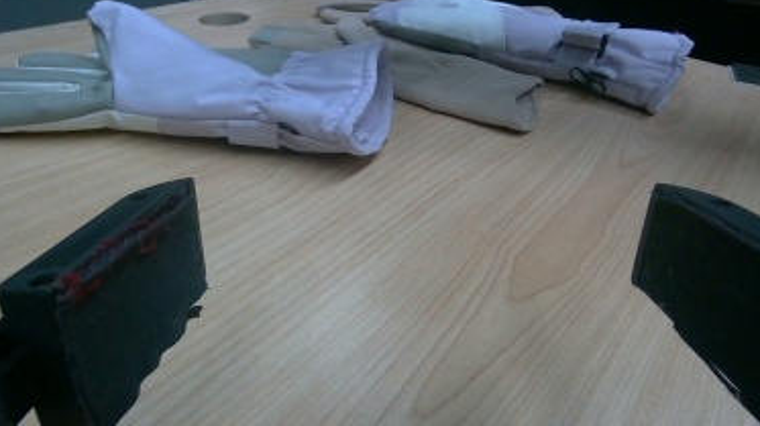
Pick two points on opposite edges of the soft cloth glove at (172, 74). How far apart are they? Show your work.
Actual span: about 22.6 cm
Edge pixels: (21, 66), (390, 87)
Apparent span = sqrt((390 - 21)^2 + (87 - 66)^2) = 370 px
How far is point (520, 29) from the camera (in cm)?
33.2
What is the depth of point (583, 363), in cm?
14.5
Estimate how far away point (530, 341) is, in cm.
15.2
